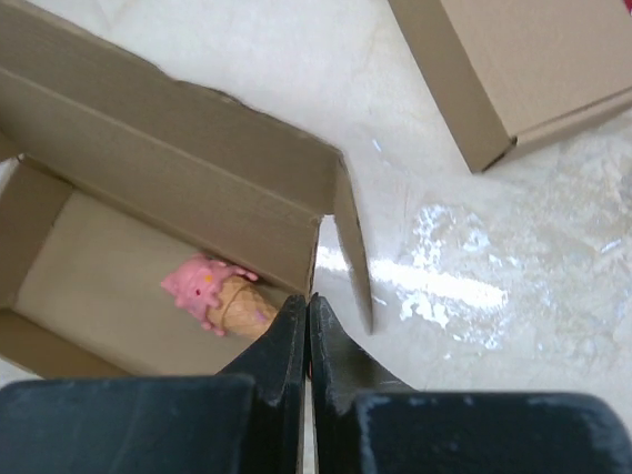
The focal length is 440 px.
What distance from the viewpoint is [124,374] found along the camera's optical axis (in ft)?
0.858

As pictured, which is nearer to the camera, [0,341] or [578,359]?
[0,341]

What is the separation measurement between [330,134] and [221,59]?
9.2cm

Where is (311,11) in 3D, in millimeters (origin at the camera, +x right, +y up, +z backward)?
(-3, 155, -304)

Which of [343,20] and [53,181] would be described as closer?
[53,181]

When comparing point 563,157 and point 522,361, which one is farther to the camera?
point 563,157

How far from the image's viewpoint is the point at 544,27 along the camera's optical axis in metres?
0.242

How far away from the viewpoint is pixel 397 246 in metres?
0.276

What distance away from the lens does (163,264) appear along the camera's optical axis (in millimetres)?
275

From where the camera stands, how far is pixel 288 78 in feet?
0.971

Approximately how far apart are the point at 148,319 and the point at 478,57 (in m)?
0.247

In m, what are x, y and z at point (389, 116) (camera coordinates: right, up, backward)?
(0.048, 0.079, -0.290)

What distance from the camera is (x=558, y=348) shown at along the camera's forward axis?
263 mm

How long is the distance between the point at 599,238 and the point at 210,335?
0.823 ft

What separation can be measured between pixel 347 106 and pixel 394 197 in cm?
6.9

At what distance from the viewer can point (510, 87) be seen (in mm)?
238

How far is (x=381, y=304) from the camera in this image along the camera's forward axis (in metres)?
0.270

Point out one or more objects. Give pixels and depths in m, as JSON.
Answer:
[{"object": "pink toy", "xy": [217, 295], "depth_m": 0.237}]
